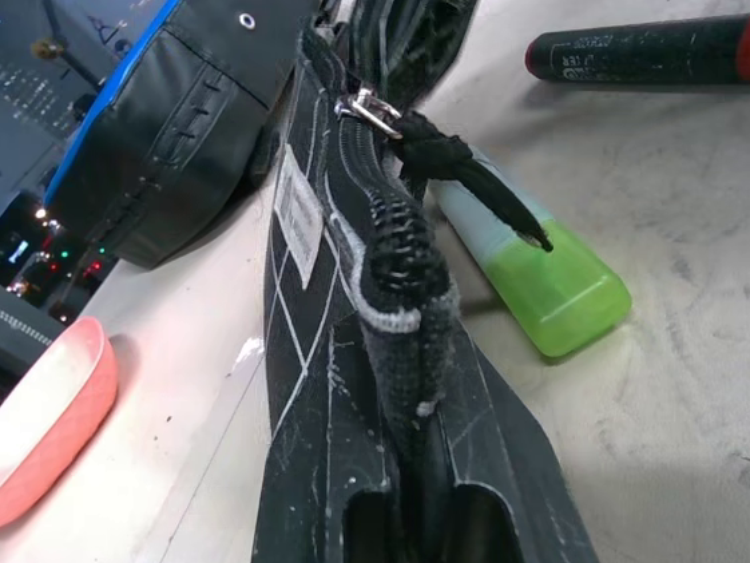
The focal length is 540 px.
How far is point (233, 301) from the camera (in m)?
0.305
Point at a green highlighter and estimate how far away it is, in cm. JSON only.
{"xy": [563, 294], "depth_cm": 12.8}
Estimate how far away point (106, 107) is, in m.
0.331
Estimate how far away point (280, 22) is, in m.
0.429
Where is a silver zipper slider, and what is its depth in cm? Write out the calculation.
Pixel: (364, 106)
Endpoints: (341, 97), (394, 119)
Size in pixels = √((394 - 341)² + (119 - 97)²) = 57 px
Physical size ≈ 1.1 cm
Depth = focal length × physical size / size in pixels = 540 × 1.1 / 57 = 10.4 cm
